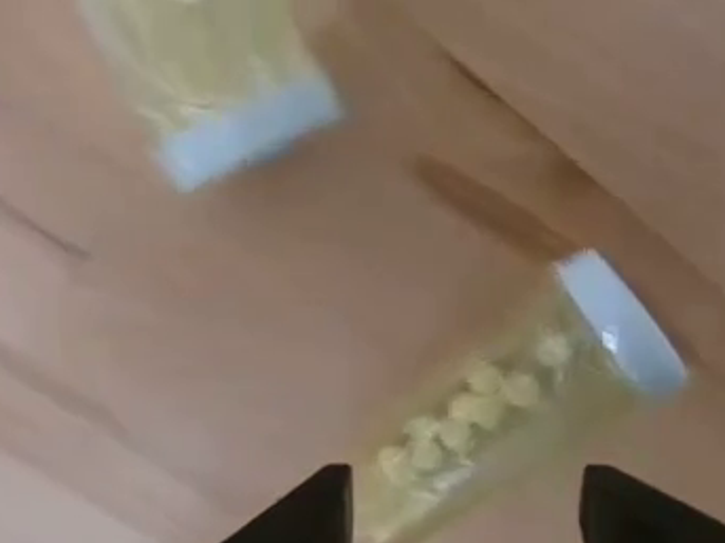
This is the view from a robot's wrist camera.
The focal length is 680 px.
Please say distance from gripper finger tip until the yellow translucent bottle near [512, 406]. 2cm
